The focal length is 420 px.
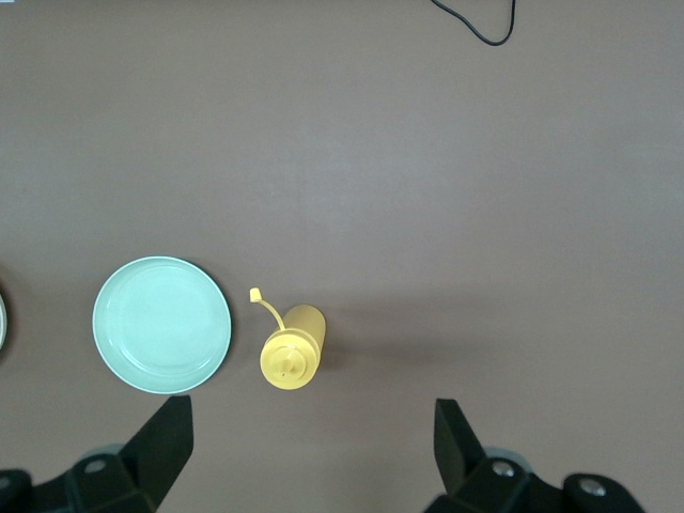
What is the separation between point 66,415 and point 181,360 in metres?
0.204

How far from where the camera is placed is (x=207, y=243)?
59.7 cm

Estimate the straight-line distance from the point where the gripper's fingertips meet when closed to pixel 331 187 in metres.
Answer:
0.453

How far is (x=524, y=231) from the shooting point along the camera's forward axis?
58.7 centimetres

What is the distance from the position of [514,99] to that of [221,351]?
1.784ft

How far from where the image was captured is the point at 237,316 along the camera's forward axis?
60.5 centimetres

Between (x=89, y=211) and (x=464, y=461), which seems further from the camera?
(x=89, y=211)

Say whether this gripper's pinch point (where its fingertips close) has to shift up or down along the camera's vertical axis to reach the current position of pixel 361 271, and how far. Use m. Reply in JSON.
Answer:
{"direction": "up", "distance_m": 0.040}

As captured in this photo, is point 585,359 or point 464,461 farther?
point 585,359

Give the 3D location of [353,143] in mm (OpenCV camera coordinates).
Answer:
(12, -161, 582)

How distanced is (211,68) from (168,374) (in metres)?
0.443

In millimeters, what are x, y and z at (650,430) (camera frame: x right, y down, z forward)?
(453, 255, 607)

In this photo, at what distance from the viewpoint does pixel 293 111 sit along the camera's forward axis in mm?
580

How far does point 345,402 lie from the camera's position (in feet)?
2.008

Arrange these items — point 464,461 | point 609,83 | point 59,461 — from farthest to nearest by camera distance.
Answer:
point 59,461
point 609,83
point 464,461

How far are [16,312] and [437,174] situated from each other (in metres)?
0.652

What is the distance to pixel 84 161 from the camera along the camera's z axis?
591 mm

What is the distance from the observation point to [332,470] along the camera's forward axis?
0.621 m

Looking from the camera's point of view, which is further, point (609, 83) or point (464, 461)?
point (609, 83)

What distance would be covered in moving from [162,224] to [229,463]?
1.218ft

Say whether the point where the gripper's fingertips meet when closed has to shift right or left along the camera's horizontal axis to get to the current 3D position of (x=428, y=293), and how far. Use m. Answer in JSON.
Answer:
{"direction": "right", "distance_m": 0.131}

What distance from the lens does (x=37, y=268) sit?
60.5 centimetres

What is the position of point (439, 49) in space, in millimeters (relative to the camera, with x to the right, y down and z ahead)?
(132, -290, 570)

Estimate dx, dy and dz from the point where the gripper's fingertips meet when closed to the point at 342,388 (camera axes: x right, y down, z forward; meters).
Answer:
(0.007, 0.132, 0.446)

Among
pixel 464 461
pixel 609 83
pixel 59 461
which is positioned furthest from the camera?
pixel 59 461

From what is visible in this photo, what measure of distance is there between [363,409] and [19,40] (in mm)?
722

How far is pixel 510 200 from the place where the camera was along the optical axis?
0.584 metres
